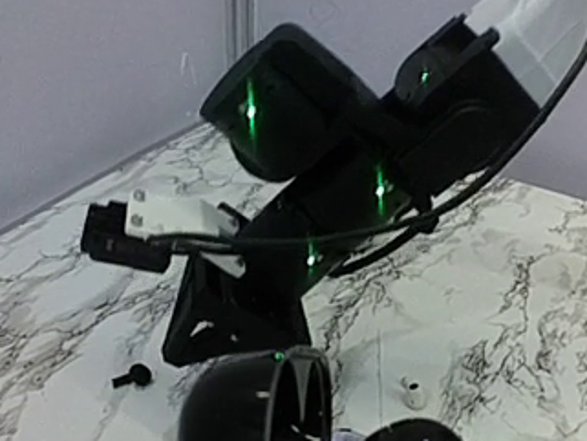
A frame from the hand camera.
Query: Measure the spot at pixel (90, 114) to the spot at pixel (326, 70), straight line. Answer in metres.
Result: Approximately 0.509 m.
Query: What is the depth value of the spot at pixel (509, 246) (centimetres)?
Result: It's 58.9 cm away.
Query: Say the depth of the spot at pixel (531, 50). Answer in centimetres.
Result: Maybe 28.7 cm.
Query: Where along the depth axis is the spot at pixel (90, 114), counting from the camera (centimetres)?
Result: Estimated at 73.7 cm.
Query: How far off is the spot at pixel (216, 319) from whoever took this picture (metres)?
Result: That's 0.359 m.
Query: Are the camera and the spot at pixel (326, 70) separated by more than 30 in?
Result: no
